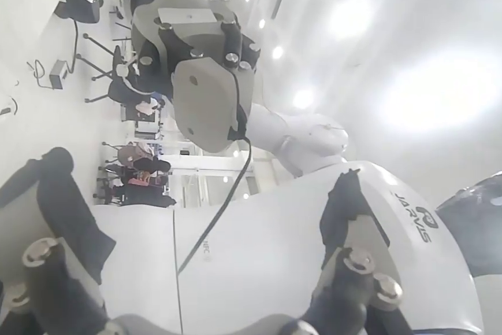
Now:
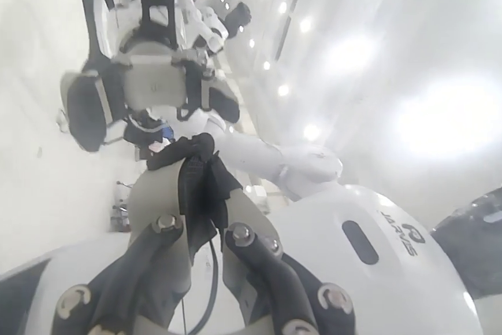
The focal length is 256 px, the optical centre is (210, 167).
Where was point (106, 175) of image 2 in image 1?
[90, 135]
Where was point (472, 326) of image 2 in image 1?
[474, 311]
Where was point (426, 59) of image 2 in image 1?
[427, 26]
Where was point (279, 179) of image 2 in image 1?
[280, 151]
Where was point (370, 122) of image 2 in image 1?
[362, 91]
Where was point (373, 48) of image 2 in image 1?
[375, 11]
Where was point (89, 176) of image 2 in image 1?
[72, 136]
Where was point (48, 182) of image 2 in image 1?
[27, 142]
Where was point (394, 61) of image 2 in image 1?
[395, 26]
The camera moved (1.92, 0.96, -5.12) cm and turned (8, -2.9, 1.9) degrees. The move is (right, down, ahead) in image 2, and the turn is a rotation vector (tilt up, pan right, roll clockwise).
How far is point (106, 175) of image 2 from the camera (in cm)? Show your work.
Same point in image 1: (90, 135)
Lens distortion: small
Without the rotation = (90, 135) rotated by (-8, 2.9, -1.9) degrees = (106, 175)
Parallax in x = 106 - 106 = 0 px, too small to triangulate
Depth by eye ~ 340.8 cm
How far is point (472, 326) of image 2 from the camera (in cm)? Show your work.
Same point in image 1: (474, 311)
Lens distortion: small
Without the rotation = (474, 311) rotated by (-8, 2.9, -1.9) degrees = (537, 362)
Parallax in x = 537 - 472 = 65 px
Pixels from centre = 537 - 210 = 327 px
Depth = (focal length * move right - pixels from centre * move ahead) / parallax = (256 * 1.92 - 327 * (-5.12)) / 65 = (491.52 - (-1674.24)) / 65 = 2165.76 / 65 = 33.3 cm
